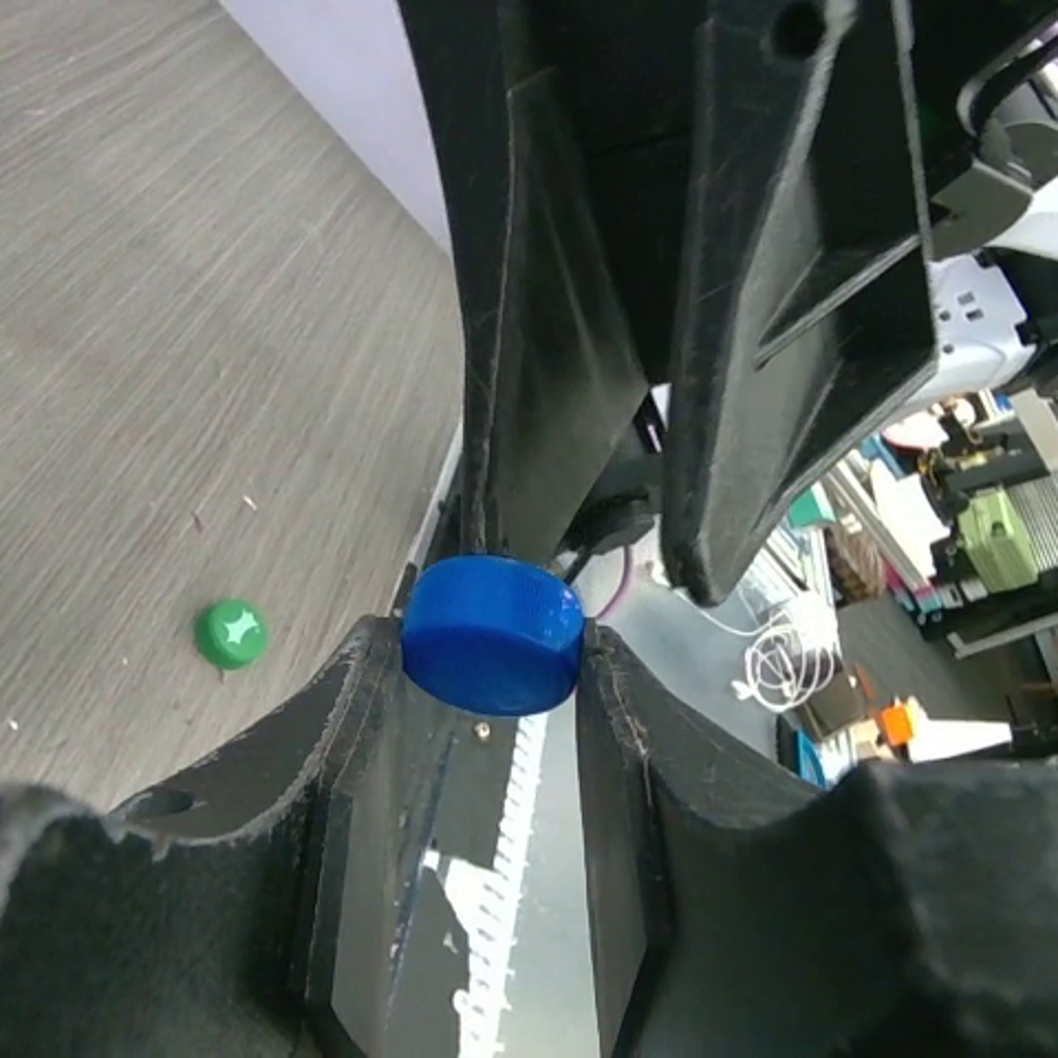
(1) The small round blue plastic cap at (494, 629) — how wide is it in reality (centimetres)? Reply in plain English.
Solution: My estimate is 2.8 centimetres.
